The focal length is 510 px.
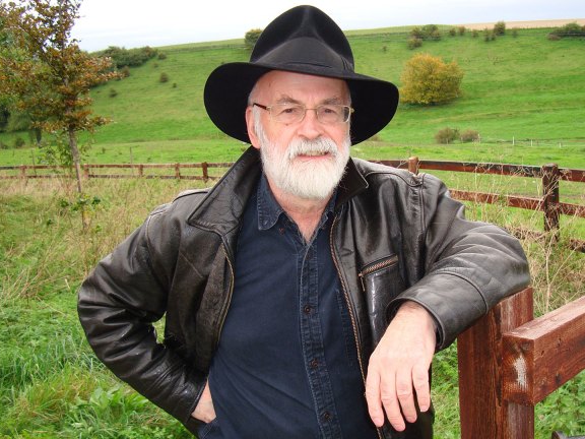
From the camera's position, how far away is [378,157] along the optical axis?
20.1 metres

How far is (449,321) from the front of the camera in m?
1.29

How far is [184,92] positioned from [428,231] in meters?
61.4

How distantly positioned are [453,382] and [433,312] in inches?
117

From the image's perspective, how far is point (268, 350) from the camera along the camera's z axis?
1.97 meters

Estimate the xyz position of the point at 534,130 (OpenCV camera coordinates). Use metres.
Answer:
(16.62, -6.10, 34.91)

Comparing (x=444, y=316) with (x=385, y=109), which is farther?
(x=385, y=109)

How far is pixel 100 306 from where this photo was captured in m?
2.14

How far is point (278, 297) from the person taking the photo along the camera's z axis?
1.98 meters

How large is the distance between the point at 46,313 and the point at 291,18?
4.48 metres

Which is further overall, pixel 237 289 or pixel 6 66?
pixel 6 66

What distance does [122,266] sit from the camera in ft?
6.99

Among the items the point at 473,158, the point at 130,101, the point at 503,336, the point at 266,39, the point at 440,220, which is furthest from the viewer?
the point at 130,101

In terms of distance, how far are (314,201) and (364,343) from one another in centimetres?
62

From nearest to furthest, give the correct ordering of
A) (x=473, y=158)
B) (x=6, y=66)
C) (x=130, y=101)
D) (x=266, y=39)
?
(x=266, y=39)
(x=6, y=66)
(x=473, y=158)
(x=130, y=101)

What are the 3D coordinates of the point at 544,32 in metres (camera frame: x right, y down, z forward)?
(33.36, -24.77, 67.25)

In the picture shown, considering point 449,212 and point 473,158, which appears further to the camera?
point 473,158

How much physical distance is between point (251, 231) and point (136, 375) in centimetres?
82

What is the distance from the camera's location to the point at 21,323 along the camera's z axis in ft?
16.8

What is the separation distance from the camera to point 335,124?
224cm

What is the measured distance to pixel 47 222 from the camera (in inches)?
326

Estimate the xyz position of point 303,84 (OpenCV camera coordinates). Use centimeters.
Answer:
(5, -58, 217)

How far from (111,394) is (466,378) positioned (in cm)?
293
